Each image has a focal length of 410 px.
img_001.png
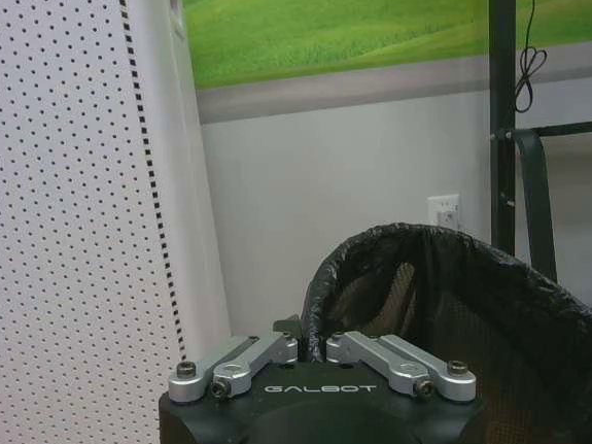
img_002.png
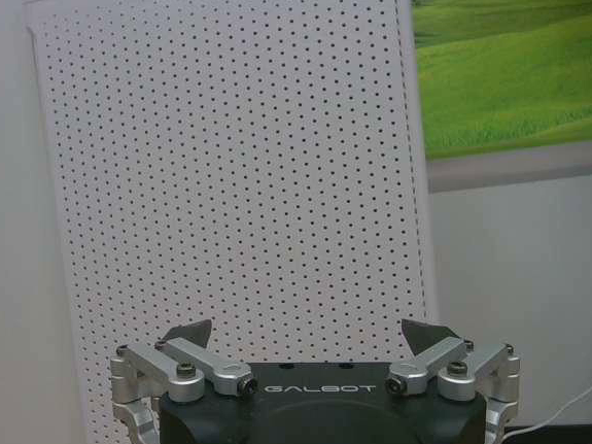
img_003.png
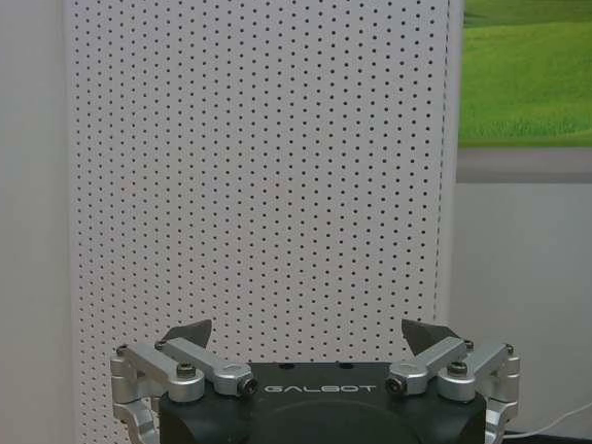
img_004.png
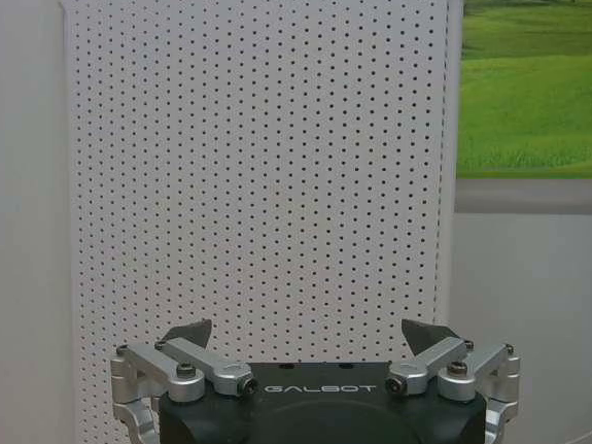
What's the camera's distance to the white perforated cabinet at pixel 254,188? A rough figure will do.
0.54m
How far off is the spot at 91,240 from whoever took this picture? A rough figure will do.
0.58m
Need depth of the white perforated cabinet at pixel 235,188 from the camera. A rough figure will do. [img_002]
0.57m
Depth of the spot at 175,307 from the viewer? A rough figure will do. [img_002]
0.59m
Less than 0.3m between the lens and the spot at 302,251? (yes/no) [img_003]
no
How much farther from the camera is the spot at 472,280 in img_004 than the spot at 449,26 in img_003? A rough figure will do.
0.52m
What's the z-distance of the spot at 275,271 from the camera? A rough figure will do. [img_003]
0.54m
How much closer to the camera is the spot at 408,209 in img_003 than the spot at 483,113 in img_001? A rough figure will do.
0.54m
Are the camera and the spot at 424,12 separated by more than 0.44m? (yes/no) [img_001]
yes
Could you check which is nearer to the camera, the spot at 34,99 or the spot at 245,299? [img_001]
the spot at 34,99
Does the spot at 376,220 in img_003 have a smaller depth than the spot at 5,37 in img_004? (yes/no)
yes
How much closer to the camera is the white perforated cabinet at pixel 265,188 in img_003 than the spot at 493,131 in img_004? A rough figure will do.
0.46m
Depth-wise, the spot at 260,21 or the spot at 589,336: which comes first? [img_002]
the spot at 260,21
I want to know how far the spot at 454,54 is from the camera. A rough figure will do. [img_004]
0.51m
